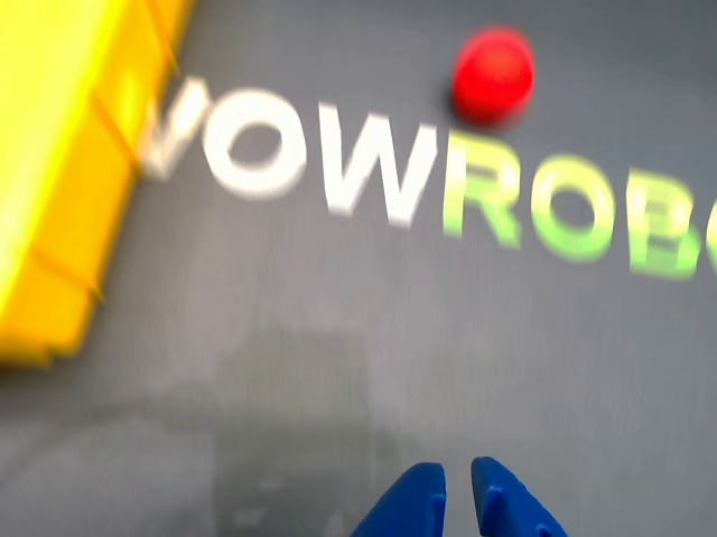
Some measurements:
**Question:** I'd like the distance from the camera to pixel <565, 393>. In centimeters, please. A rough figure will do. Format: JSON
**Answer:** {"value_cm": 18}

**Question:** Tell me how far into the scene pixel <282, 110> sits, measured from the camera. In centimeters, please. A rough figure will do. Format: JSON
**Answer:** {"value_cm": 20}

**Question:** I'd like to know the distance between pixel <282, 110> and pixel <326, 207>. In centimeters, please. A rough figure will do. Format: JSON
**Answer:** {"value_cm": 6}

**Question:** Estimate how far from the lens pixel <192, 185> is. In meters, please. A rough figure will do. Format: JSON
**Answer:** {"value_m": 0.18}

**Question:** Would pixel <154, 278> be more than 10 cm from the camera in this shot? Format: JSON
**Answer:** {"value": true}

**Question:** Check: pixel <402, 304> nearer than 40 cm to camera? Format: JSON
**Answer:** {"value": true}

